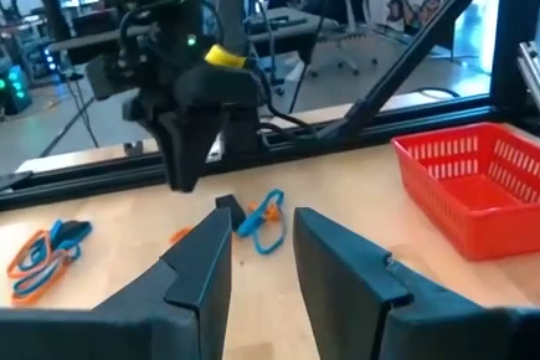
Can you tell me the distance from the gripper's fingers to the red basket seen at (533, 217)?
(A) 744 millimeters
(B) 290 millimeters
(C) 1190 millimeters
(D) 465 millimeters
B
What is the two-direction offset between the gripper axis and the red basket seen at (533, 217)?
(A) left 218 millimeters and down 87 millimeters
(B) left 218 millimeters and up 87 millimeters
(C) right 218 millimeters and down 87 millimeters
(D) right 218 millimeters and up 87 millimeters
C
